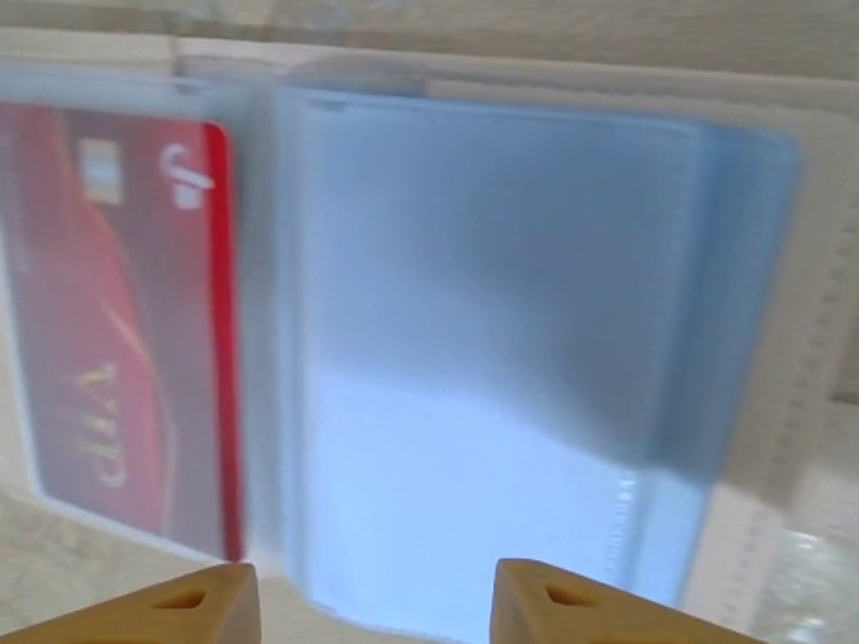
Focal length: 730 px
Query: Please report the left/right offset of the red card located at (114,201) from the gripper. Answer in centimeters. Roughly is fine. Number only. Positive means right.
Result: -5
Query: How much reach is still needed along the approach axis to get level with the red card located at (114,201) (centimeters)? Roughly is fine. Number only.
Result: 7
